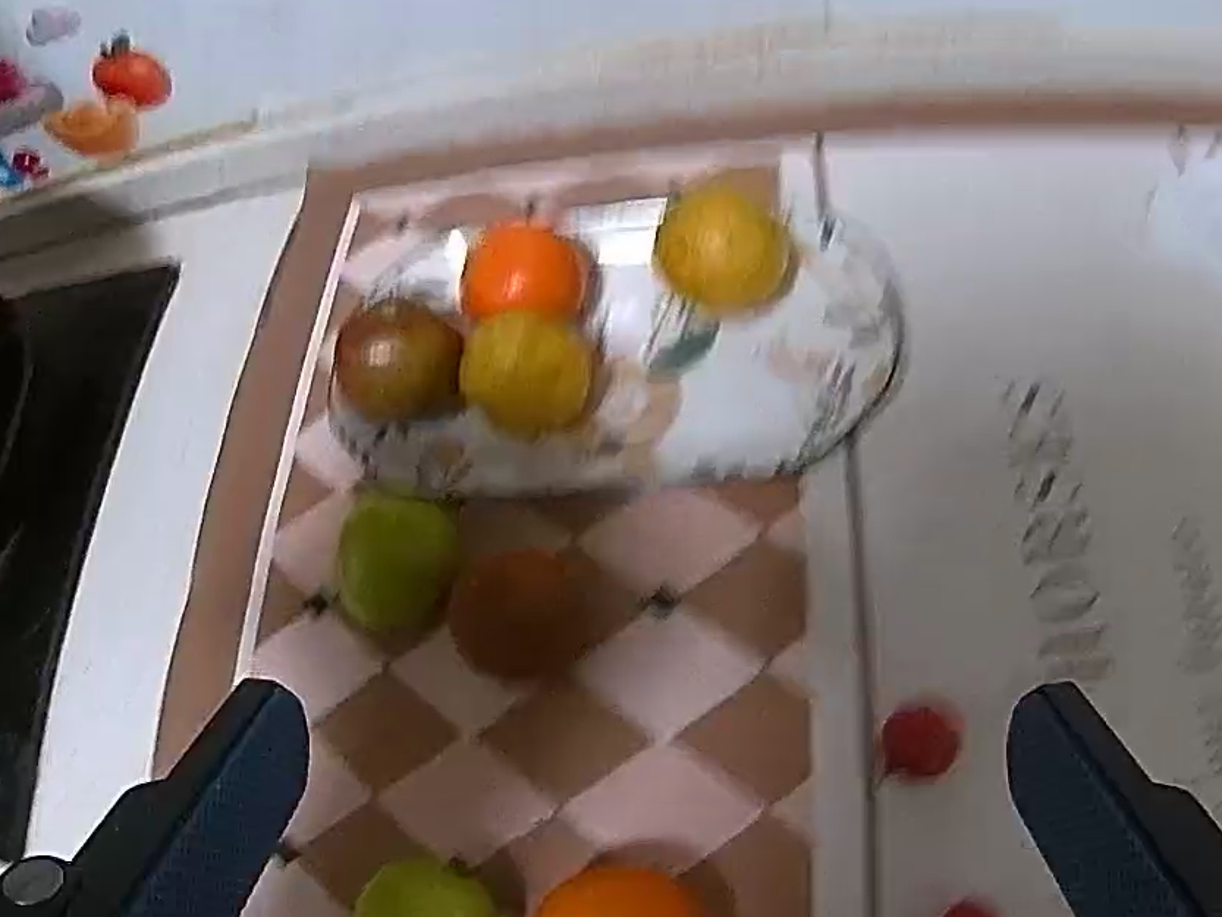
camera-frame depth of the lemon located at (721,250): 39.2 cm
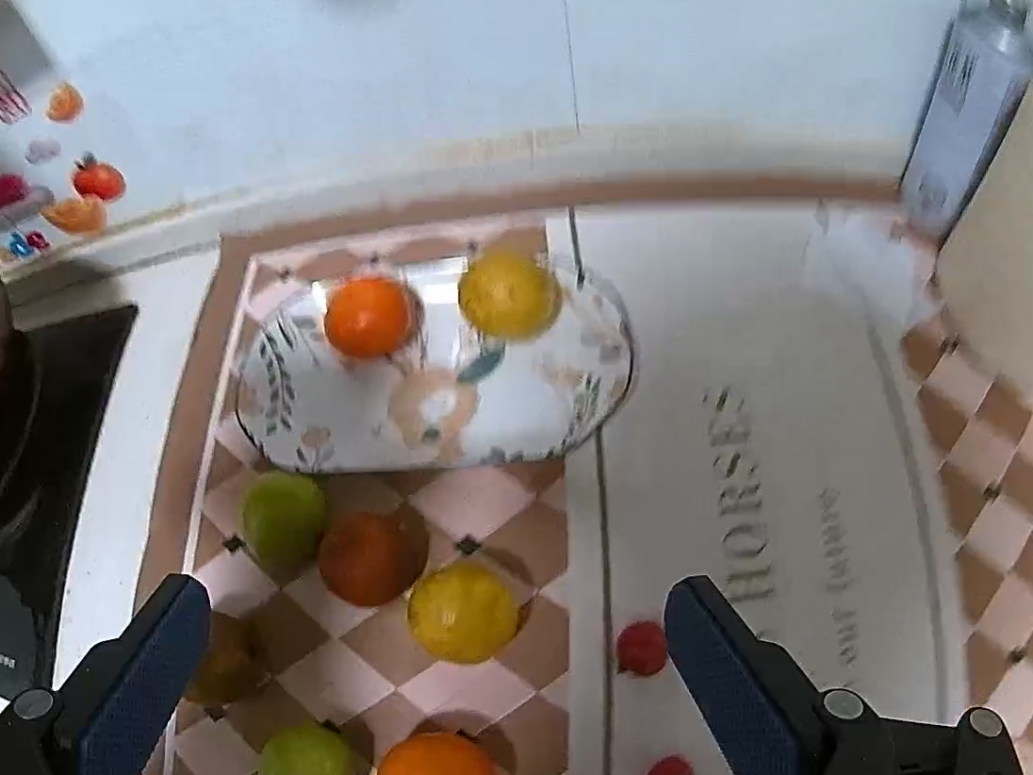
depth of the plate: 38.7 cm
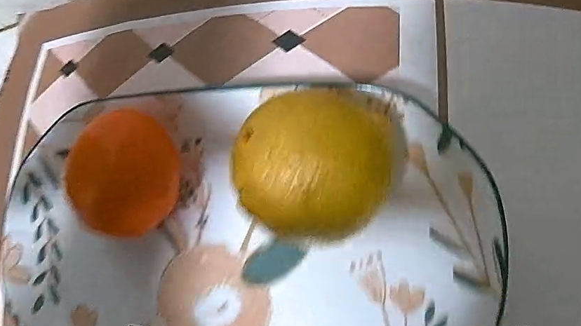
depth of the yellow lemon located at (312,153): 14.3 cm
